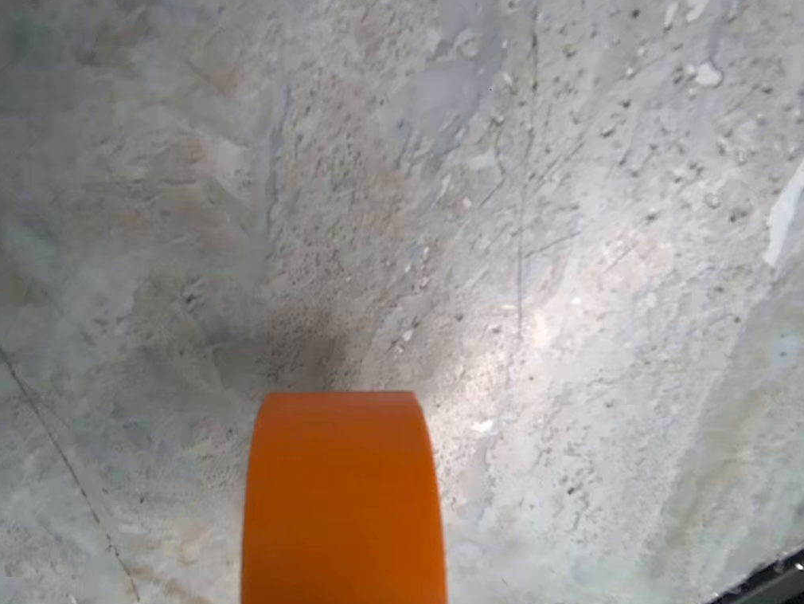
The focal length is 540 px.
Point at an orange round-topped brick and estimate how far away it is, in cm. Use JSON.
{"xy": [345, 600], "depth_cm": 7.9}
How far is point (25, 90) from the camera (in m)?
0.118
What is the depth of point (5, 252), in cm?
13.0
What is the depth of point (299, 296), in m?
0.132
